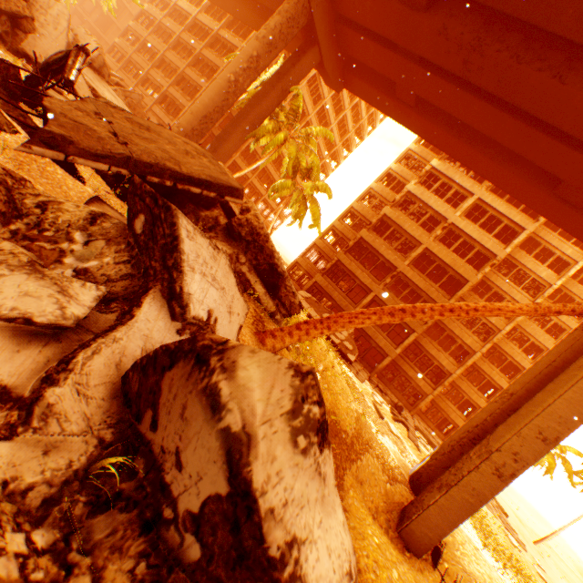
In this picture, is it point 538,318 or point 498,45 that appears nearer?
point 498,45

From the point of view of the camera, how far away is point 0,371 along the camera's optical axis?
1682mm

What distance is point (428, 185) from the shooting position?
30.1m

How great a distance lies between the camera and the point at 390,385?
2927 centimetres

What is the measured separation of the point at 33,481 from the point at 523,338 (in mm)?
42936

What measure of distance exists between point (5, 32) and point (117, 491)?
51.1 ft

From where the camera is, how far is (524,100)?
13930mm

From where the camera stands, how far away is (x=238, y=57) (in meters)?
18.2

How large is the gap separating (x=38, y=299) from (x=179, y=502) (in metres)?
1.54

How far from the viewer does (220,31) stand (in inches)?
1377

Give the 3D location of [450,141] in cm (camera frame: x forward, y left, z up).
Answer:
(1986, -1083, 1021)

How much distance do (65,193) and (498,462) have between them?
14.8m

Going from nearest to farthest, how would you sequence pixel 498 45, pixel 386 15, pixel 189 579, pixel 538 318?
pixel 189 579 → pixel 498 45 → pixel 386 15 → pixel 538 318

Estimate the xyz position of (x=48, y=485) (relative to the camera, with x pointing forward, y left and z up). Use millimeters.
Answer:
(1521, 1266, -1010)

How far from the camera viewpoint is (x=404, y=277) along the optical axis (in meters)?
26.0

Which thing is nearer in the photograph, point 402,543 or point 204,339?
point 204,339

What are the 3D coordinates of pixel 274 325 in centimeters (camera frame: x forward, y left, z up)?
(777, 45, -91)

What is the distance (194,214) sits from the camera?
7.82 metres

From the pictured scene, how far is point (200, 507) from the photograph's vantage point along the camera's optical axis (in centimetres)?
158

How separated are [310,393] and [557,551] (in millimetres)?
76210

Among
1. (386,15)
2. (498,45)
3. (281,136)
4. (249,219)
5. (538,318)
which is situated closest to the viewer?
(249,219)

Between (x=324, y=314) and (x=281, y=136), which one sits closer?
(x=281, y=136)

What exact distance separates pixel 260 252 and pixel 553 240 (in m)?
32.1
